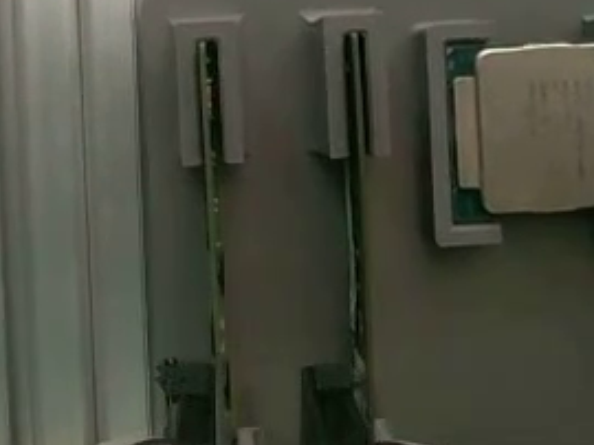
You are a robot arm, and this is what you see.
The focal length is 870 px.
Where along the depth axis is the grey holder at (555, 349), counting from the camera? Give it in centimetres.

25.1 centimetres

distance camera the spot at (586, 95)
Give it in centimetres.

22.8 centimetres

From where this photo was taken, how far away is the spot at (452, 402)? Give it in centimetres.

25.0 centimetres

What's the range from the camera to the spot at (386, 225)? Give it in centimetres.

24.0 centimetres

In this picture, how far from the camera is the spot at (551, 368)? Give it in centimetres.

25.2 centimetres

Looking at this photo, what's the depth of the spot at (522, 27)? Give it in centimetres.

23.8 centimetres

